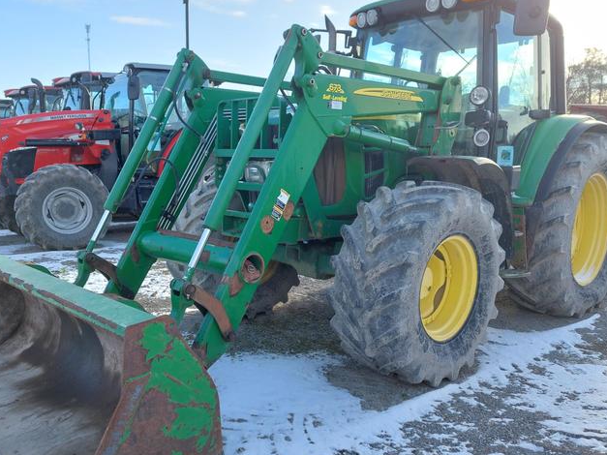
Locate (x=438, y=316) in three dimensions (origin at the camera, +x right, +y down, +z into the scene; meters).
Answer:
(0.85, 0.56, 3.61)

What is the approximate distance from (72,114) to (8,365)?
6183 millimetres

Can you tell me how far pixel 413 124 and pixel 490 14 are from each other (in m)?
0.95

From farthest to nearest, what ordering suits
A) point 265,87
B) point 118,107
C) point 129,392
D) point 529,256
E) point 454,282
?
point 118,107, point 529,256, point 454,282, point 265,87, point 129,392

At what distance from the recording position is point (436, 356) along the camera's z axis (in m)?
3.26

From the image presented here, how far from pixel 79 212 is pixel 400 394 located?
20.4 ft

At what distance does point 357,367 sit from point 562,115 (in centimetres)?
285

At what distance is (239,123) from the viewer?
3.78m

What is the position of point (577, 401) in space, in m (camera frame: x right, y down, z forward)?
(1.54, 0.98, 3.24)

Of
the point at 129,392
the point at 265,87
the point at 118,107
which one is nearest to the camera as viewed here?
the point at 129,392

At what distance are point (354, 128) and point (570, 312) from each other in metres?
2.55

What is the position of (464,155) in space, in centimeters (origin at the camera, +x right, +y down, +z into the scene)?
(121, -54, 434)

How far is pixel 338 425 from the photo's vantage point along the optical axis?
2833 millimetres

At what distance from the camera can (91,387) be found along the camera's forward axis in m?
2.84

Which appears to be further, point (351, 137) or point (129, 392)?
point (351, 137)

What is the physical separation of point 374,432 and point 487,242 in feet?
4.71

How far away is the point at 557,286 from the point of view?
443 centimetres

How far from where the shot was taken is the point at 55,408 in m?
2.75

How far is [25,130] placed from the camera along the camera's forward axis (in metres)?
8.00

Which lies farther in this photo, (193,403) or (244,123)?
(244,123)

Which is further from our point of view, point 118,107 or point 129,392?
point 118,107

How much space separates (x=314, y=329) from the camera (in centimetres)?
438

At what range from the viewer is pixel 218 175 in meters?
4.06
